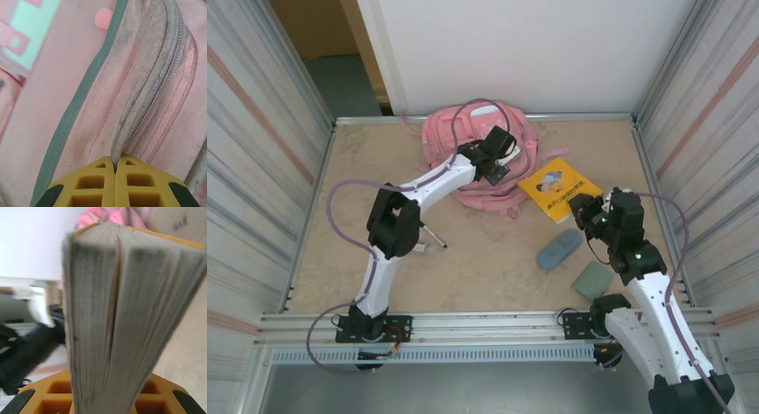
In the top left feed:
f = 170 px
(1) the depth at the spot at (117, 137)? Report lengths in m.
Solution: 0.089 m
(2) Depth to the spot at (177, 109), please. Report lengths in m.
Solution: 0.111 m
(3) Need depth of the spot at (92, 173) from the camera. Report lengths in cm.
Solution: 7.3 cm
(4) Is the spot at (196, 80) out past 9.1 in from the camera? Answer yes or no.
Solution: no
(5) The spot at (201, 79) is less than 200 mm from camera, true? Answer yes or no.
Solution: yes
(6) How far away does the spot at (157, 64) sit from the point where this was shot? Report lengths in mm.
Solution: 90 mm
